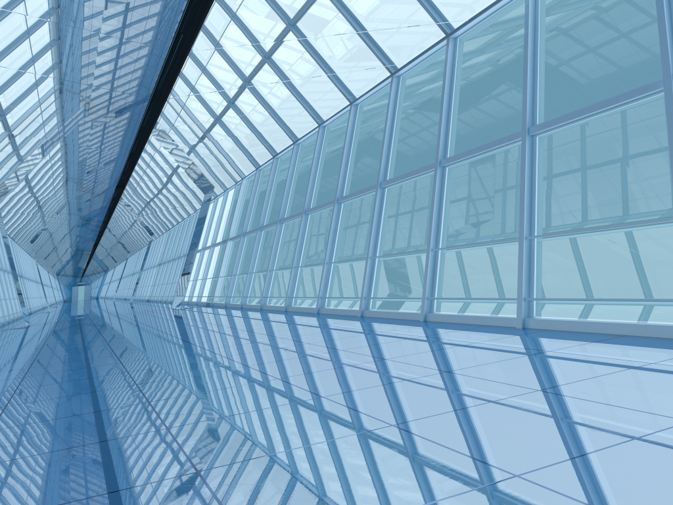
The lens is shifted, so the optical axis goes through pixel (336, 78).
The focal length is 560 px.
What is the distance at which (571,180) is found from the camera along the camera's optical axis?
48691 millimetres

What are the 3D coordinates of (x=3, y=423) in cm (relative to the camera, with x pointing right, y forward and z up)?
(-235, 393, -243)

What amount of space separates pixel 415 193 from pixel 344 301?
10.6 m

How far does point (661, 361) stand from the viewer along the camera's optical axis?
12.4ft

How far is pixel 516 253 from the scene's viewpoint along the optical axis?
43415 mm

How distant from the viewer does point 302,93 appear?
10.8 meters

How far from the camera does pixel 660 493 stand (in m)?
1.84

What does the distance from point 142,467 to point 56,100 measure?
24.8 ft

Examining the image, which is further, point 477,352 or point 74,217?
point 74,217

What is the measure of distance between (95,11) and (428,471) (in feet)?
17.9

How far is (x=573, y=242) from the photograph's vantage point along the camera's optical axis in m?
46.5

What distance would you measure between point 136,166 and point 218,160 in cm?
289

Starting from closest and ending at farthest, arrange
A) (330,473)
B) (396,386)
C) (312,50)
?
(330,473), (396,386), (312,50)

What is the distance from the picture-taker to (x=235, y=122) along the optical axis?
11688 millimetres

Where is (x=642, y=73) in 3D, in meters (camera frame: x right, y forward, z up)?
(29.60, 53.84, 0.49)

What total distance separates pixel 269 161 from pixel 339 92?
7839 millimetres

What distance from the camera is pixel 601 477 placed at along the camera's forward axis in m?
2.01

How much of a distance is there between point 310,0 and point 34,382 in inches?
196

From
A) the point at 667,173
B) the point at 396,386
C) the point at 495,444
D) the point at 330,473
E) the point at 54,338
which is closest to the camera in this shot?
the point at 330,473

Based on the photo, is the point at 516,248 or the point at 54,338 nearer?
the point at 54,338

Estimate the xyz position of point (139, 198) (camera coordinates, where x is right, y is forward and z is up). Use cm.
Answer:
(-671, 1892, -407)

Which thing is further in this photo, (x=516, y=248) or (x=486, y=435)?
(x=516, y=248)

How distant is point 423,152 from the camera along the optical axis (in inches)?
1652
